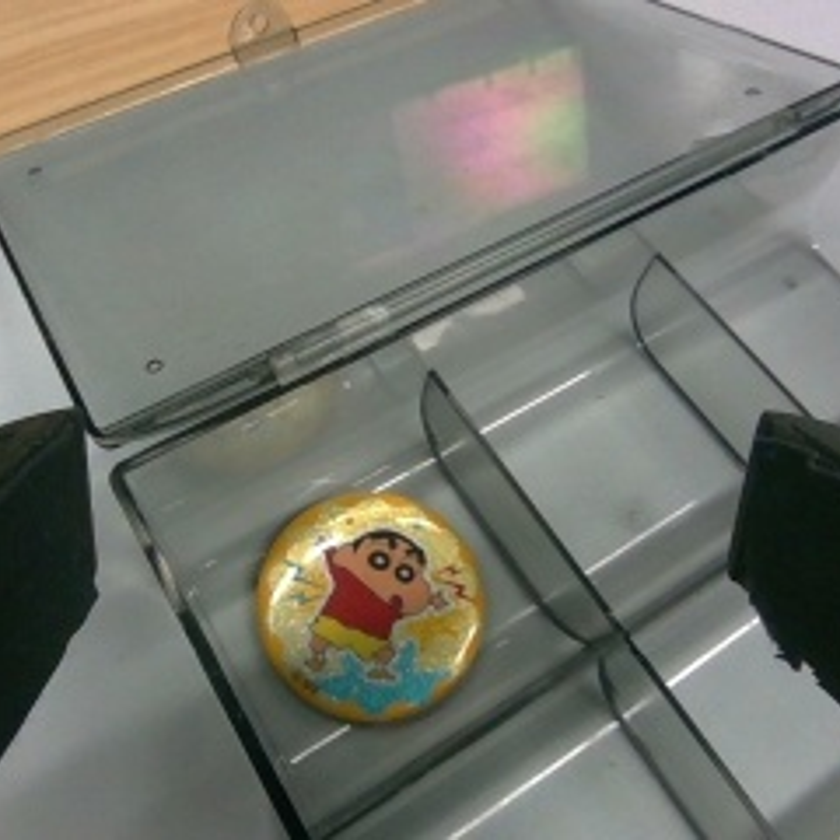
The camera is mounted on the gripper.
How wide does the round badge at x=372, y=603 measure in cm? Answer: Around 4.4 centimeters
